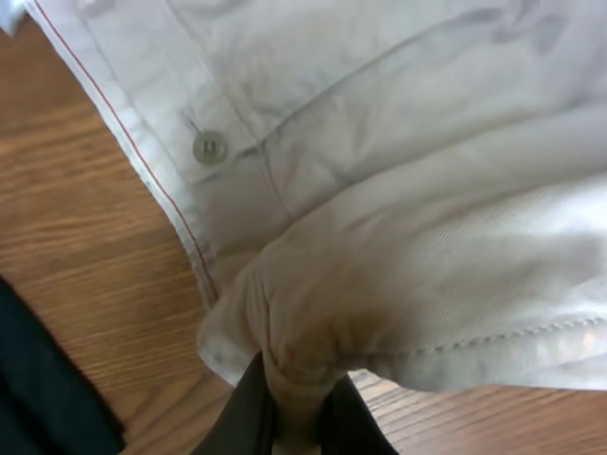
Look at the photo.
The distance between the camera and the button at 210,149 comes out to 0.219m.
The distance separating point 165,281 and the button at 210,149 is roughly 0.078m.
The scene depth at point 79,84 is 0.205m.
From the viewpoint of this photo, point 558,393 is 0.258m away.
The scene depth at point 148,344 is 0.237m.
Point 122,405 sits 0.244m from the camera.
